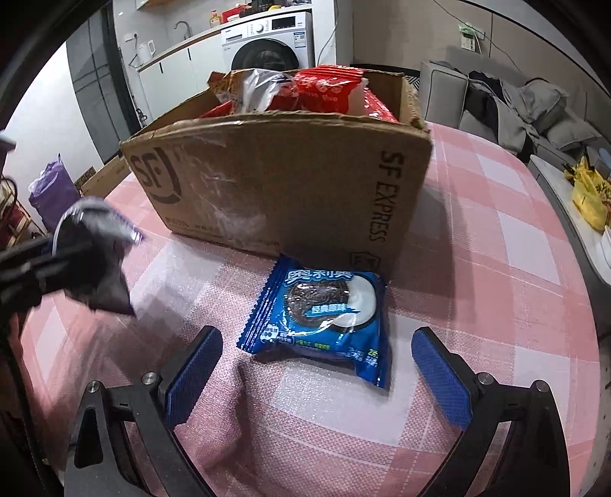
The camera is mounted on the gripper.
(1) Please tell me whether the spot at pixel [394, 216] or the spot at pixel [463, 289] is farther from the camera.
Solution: The spot at pixel [463, 289]
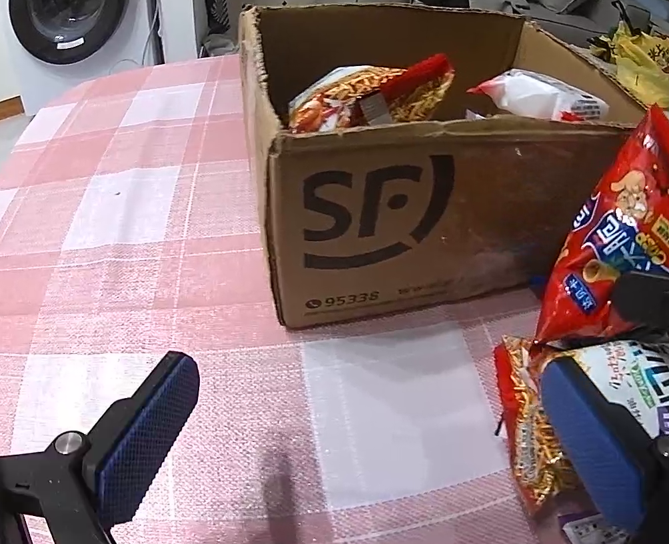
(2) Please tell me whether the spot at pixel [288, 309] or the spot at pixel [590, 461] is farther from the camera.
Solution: The spot at pixel [288, 309]
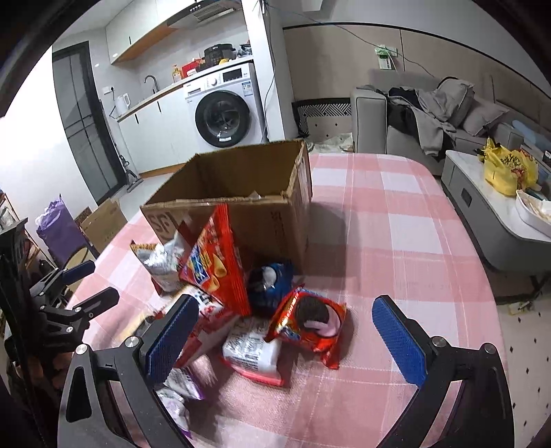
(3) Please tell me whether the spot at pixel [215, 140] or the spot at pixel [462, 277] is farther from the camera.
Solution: The spot at pixel [215, 140]
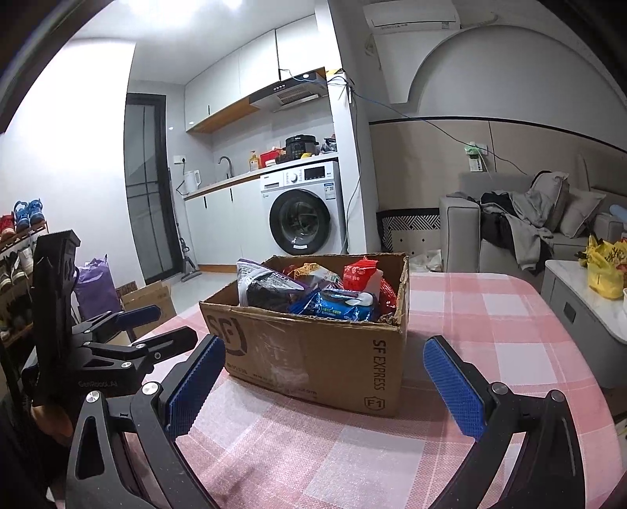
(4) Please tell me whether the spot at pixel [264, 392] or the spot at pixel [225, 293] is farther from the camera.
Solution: The spot at pixel [225, 293]
